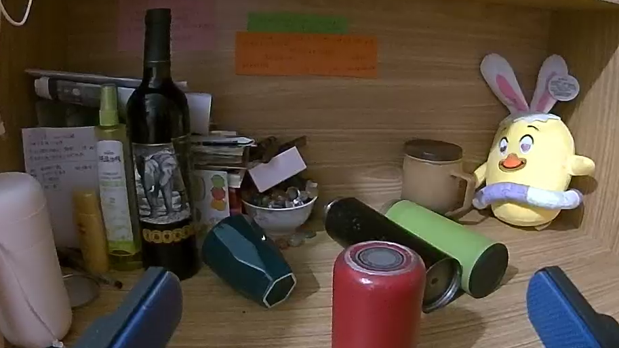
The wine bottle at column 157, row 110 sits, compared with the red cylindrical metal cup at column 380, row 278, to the left in the photo.
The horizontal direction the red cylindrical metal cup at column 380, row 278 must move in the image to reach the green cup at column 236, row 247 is left.
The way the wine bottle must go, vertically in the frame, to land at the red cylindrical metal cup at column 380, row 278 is down.
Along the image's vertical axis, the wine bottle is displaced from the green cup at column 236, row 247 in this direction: up.
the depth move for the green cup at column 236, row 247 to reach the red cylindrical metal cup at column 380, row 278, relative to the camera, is closer
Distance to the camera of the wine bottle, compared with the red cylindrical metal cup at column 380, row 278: farther.
